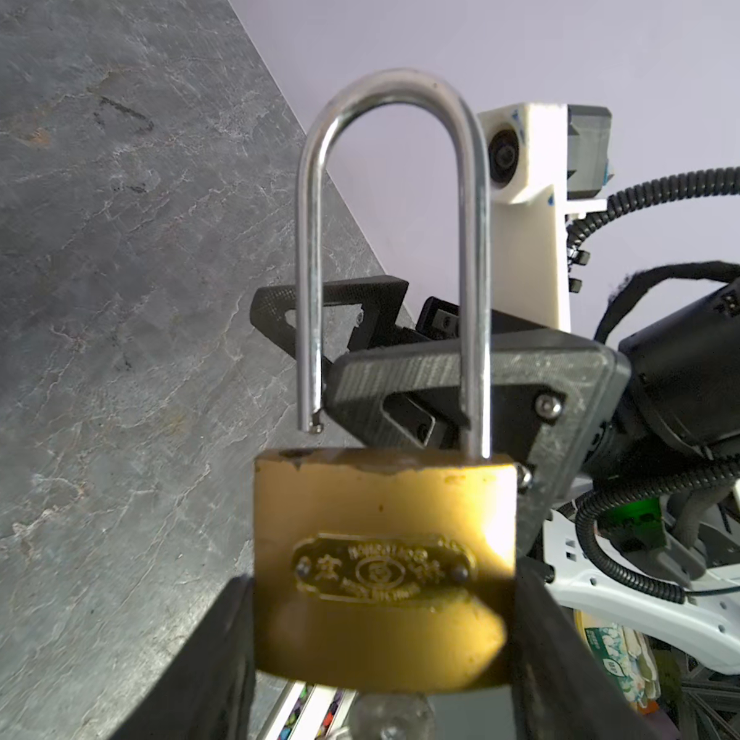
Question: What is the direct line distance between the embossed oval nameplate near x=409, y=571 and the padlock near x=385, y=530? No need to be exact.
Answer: 9 mm

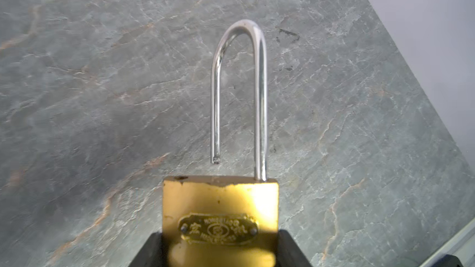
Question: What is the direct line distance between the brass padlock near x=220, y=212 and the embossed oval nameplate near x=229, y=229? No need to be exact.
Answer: 8 mm

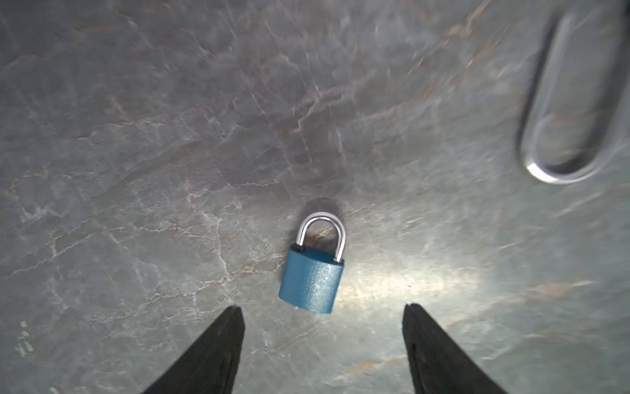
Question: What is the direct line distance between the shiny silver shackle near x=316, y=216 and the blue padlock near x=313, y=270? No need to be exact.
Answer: 32 mm

